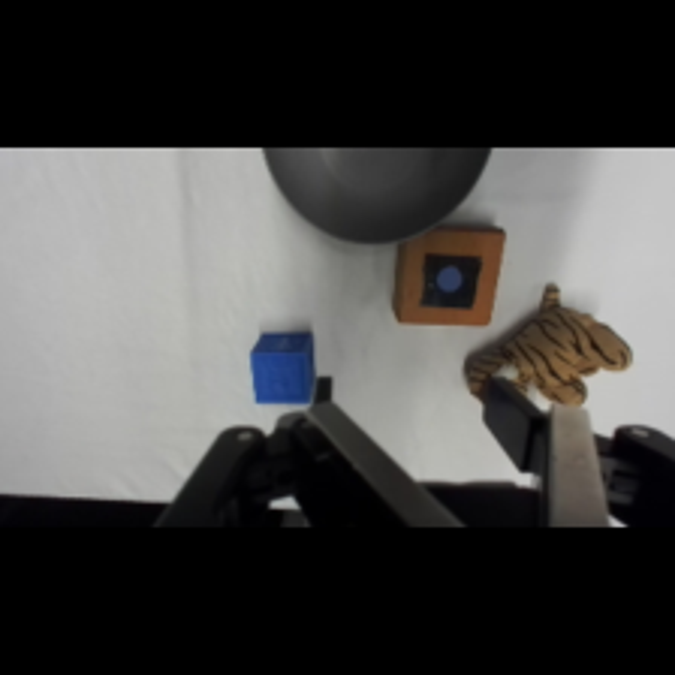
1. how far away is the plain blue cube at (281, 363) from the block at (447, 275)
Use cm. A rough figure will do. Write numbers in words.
Eighteen centimetres.
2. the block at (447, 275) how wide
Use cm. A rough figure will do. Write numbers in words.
Nine centimetres.
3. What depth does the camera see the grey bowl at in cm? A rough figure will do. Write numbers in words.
Thirty-four centimetres.
